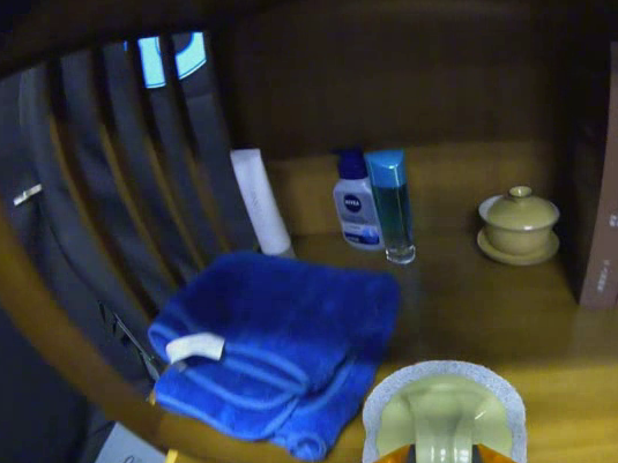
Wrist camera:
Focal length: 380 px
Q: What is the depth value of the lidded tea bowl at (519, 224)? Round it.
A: 32 cm
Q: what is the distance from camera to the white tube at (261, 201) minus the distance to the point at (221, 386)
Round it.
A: 16 cm
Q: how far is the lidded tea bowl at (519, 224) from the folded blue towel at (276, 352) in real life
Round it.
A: 26 cm
